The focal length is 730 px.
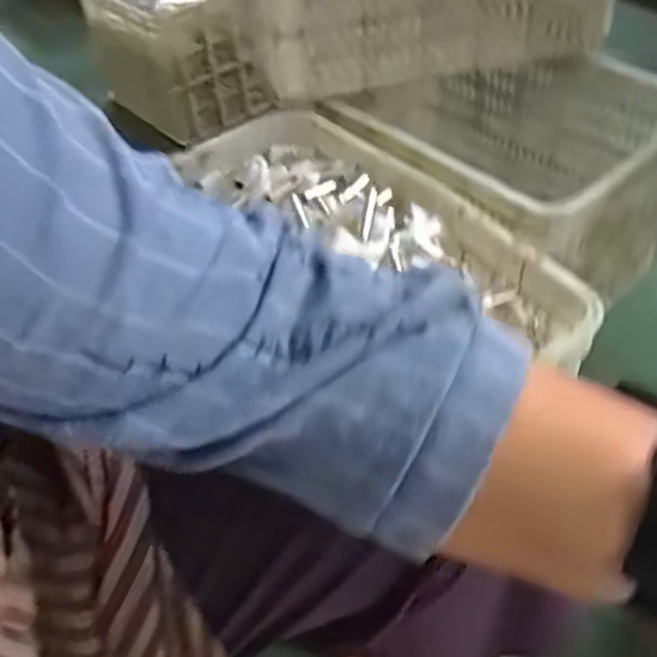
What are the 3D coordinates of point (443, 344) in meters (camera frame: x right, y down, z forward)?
(0.046, 0.006, 0.287)

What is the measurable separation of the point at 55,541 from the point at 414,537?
0.660ft

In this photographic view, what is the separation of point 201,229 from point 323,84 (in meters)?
0.748

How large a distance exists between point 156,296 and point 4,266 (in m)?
0.054

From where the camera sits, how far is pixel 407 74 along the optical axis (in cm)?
99.1

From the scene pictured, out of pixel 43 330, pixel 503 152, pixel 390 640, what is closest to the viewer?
pixel 43 330

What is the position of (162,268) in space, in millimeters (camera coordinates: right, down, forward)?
(-59, -22, 268)

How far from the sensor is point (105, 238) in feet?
0.816

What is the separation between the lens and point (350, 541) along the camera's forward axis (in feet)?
1.271

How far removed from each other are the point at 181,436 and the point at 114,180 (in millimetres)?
103

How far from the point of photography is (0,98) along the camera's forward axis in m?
0.223

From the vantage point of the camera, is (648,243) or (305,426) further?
(648,243)

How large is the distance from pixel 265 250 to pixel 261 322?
3.4 cm

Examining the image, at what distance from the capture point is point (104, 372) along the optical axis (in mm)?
270

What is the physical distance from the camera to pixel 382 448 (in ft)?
0.945

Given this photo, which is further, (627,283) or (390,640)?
(627,283)

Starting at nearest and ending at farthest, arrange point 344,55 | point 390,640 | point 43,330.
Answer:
point 43,330
point 390,640
point 344,55

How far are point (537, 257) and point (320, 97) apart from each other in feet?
1.379

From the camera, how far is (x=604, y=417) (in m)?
0.280

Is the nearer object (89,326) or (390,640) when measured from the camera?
(89,326)

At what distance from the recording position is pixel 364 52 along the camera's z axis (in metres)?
0.964

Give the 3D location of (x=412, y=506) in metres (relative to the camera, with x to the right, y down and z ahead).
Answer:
(0.034, 0.070, 0.290)

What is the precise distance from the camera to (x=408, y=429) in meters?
0.283
